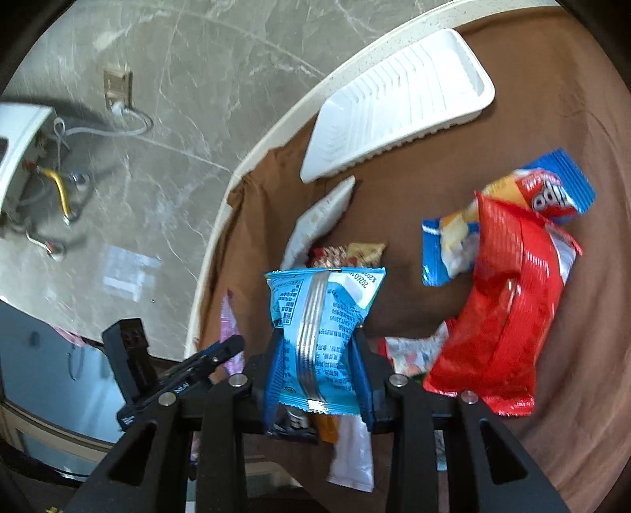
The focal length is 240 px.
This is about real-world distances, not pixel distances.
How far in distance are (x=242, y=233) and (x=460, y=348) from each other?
551mm

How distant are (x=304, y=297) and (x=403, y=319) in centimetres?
10.9

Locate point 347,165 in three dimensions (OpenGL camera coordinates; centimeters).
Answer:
(3.8, 13.4, -28.1)

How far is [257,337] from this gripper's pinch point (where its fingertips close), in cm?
27.1

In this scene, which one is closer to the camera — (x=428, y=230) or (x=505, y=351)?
(x=505, y=351)

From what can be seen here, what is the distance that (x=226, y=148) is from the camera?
22.46 inches

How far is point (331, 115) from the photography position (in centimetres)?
35.6

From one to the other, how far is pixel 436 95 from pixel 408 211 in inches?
6.21

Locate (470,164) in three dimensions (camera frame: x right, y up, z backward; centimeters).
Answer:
(13.1, 9.2, -16.0)

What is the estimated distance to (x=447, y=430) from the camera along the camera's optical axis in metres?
0.060

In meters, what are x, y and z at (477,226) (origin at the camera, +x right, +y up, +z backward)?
(0.097, 0.028, -0.121)

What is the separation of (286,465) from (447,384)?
0.251m

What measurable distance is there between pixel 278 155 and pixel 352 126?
0.250 metres

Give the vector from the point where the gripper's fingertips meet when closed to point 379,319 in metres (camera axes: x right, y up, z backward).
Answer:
(0.053, -0.005, -0.073)

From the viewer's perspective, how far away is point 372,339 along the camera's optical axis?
0.665 feet

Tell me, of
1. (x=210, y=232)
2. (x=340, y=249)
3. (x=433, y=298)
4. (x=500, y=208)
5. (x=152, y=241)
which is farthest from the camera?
(x=210, y=232)

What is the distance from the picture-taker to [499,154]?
0.138 m

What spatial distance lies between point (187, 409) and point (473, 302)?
13.1cm

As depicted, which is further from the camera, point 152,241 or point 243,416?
point 152,241

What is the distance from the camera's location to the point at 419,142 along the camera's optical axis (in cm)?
20.8

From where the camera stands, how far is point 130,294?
50.4 cm

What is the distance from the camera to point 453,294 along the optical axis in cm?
15.5

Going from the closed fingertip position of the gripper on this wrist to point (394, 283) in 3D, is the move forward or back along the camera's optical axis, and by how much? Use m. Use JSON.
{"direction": "forward", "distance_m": 0.072}

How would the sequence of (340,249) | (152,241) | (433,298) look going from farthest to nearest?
1. (152,241)
2. (340,249)
3. (433,298)

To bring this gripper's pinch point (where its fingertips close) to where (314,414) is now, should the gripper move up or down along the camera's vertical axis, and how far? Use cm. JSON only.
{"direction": "down", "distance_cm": 11.0}

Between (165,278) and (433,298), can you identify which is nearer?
(433,298)

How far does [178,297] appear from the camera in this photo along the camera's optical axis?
1.947 ft
